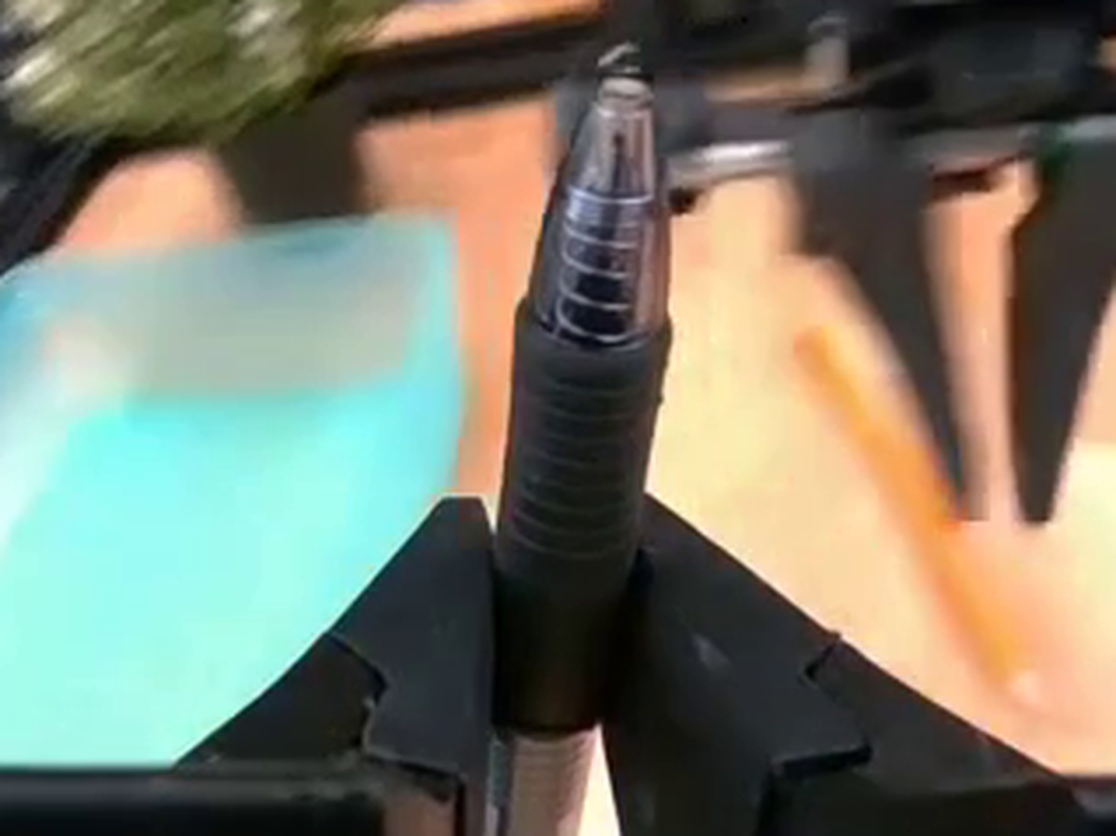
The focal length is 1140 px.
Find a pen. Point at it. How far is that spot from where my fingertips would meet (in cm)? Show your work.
Where the fingertips would meet: at (546, 549), depth ≈ 11.0 cm
Pen: at (596, 302), depth ≈ 7.5 cm
Forward = object depth − fingertip depth = 7.5 − 11.0 = -3.5 cm
Right of the fingertips ≈ 0.0 cm
Down from the fingertips ≈ -2.2 cm
Straight-line distance = √(forward² + right² + down²) = √((-3.5)² + 0.0² + (-2.2)²) = 4.1 cm
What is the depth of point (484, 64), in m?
0.638
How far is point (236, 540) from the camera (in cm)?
39.2
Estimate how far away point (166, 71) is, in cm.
43.9
